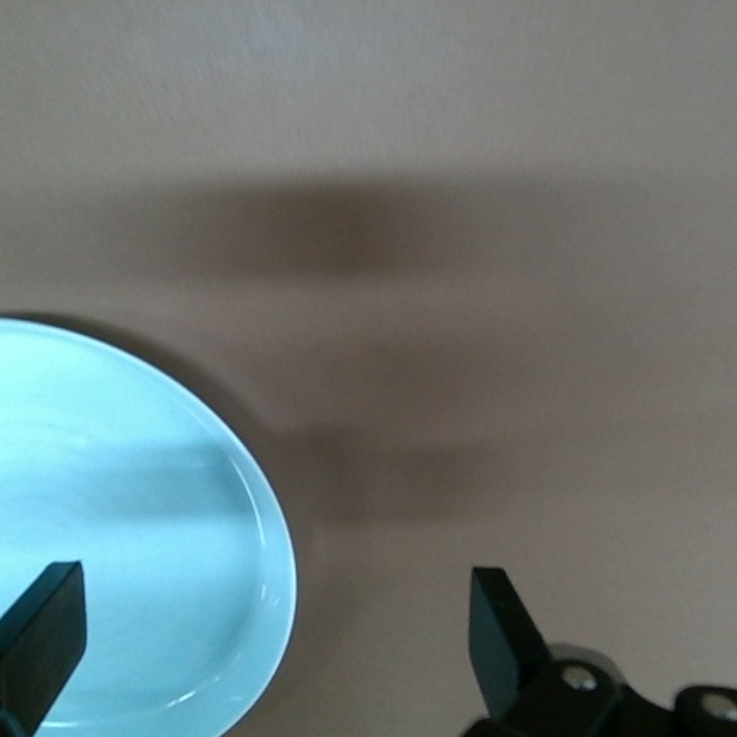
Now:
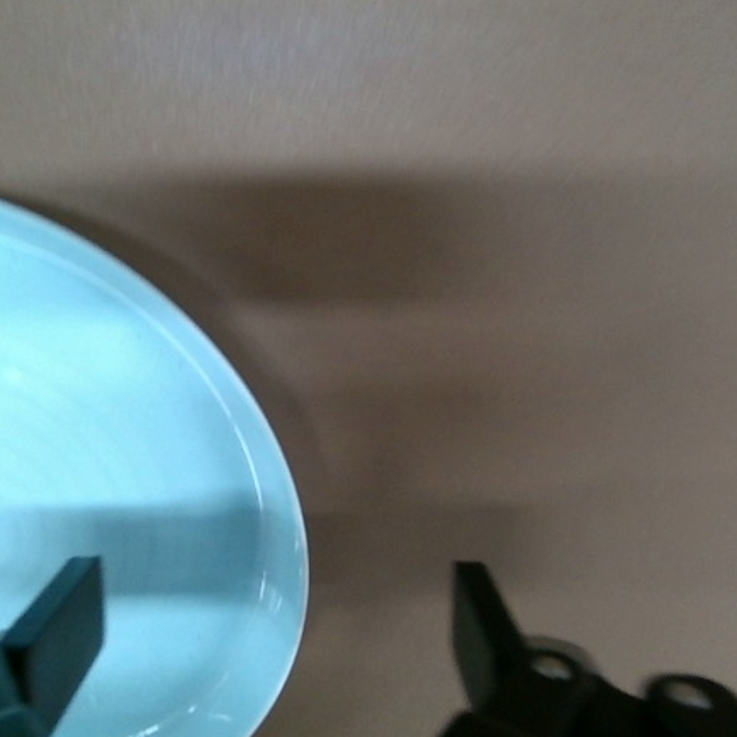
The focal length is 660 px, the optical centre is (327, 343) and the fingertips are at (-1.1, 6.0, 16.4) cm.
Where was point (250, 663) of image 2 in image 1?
[256, 644]
